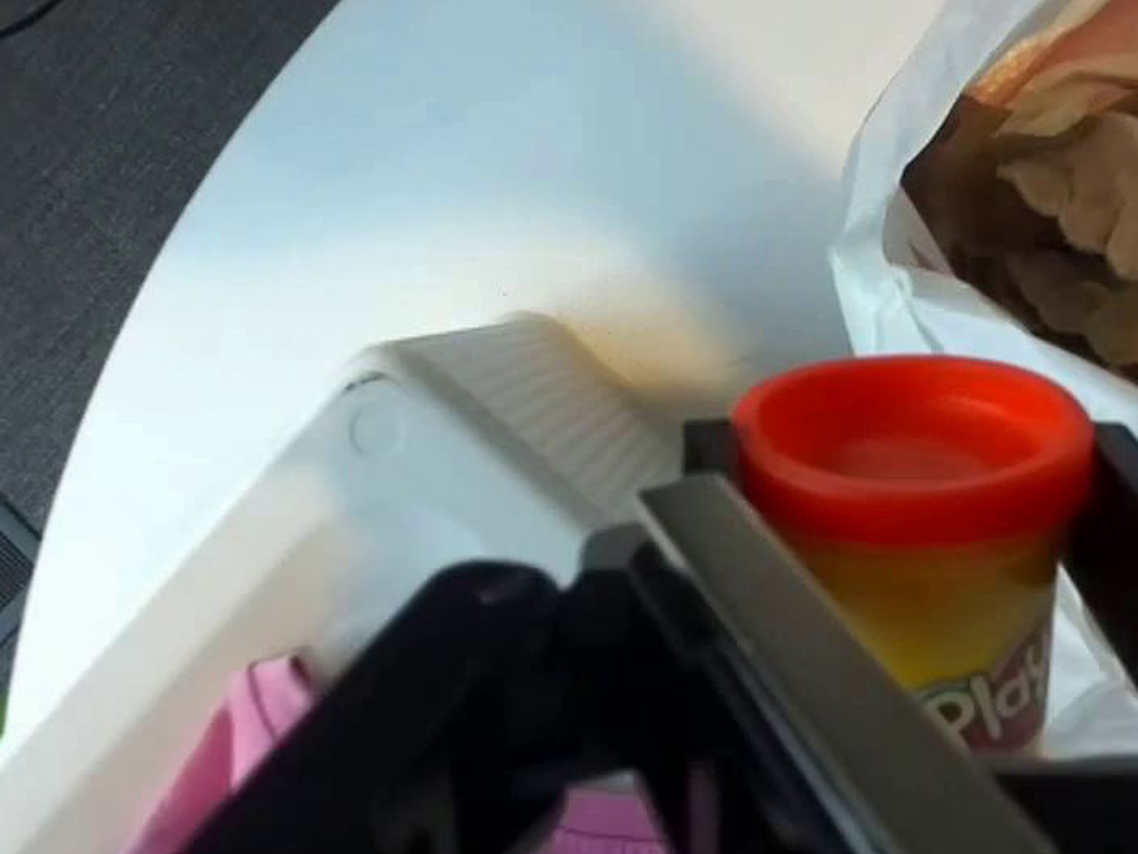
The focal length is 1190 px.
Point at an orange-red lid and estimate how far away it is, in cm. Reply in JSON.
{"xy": [918, 448], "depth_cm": 16.3}
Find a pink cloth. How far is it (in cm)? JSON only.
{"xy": [616, 849], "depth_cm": 29.2}
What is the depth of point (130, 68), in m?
1.240
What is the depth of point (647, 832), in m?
0.293
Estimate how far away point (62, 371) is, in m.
1.241
